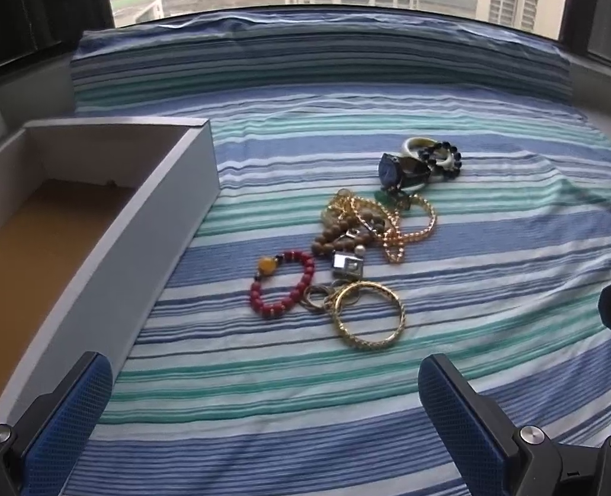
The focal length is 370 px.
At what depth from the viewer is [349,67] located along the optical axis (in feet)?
2.233

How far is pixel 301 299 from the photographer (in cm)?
33.8

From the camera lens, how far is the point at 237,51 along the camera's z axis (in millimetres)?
630

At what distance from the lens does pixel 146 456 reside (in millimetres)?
230

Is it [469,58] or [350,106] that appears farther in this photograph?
[469,58]

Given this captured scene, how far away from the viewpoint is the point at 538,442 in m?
0.064

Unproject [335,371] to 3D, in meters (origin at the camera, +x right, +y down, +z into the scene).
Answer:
(0.026, 0.102, 0.291)

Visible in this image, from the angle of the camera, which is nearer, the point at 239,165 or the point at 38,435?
the point at 38,435

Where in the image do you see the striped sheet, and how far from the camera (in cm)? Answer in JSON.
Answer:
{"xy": [266, 423], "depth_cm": 25.8}

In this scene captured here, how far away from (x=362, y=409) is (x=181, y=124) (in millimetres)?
332

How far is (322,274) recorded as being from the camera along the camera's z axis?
0.361 metres

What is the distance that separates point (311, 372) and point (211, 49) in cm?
61.6

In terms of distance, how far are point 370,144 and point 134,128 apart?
331mm

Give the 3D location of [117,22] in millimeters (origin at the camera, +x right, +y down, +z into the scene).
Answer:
(-433, -549, 668)

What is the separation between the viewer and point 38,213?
41.2 cm

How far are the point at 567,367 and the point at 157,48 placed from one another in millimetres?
811

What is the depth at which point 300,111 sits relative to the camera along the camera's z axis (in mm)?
593

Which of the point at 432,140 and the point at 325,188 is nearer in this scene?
the point at 325,188
